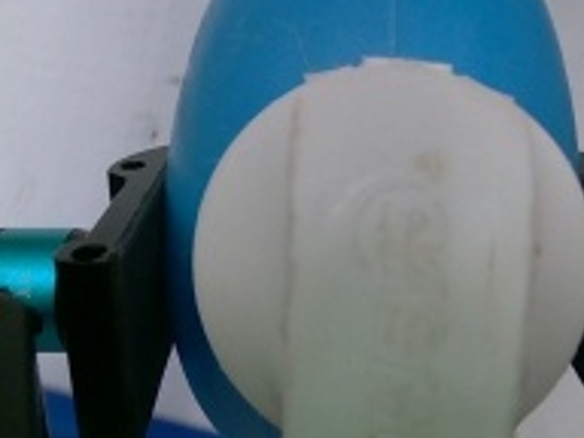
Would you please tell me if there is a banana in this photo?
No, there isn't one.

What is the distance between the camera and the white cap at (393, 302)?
0.056 m

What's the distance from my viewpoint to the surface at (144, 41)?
0.352 m

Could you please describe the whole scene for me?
A smooth, rounded blue object with a large white part on its front fills most of the view. The white part has a raised strip with faint embossed markings running down it. Black gripper-like parts and a teal cylinder are at the left, with a little black at the right edge, against a pale background.

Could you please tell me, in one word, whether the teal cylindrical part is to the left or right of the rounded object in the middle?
Left

